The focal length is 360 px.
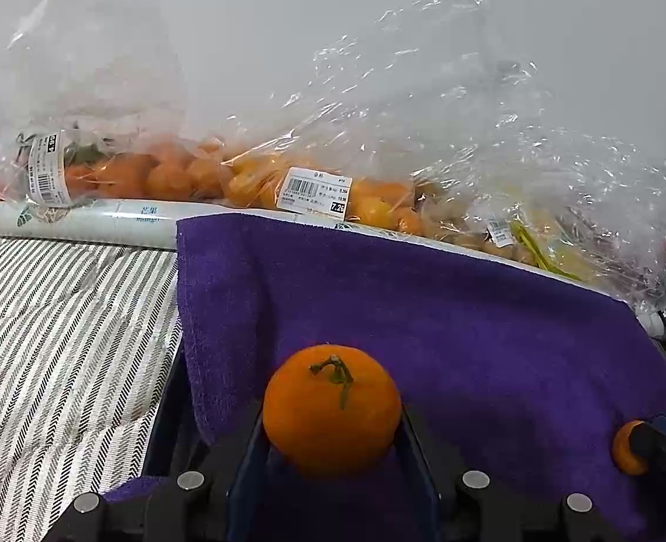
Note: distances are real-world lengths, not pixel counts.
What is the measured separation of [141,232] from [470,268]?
0.22 meters

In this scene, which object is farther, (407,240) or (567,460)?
(407,240)

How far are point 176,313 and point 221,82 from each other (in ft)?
0.70

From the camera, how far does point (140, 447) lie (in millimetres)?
120

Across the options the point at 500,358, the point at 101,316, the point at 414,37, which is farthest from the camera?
the point at 414,37

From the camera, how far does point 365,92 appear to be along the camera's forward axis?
0.28 m

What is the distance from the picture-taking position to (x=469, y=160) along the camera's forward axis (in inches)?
11.67

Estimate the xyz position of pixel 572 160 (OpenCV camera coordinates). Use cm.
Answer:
(23.2, -11.8, 28.5)

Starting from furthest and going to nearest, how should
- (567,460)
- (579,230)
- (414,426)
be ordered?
(579,230) > (567,460) > (414,426)

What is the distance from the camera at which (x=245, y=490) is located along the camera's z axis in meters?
0.07

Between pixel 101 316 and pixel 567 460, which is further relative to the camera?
pixel 101 316

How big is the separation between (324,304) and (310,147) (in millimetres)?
150

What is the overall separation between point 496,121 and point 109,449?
371 mm

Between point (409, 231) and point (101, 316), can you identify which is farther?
point (409, 231)

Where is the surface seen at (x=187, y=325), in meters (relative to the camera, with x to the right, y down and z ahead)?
(-0.057, 0.020, 0.132)

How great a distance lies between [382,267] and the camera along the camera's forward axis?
0.21 meters

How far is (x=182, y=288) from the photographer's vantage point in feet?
0.48

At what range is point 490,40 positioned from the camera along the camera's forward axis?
291 millimetres

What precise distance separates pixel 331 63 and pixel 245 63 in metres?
0.07

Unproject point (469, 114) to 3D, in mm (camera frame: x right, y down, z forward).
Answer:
(124, -148, 293)

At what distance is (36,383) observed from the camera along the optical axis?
0.13 metres

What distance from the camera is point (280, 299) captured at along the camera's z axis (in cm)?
19.5

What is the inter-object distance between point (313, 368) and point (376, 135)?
24.6 cm
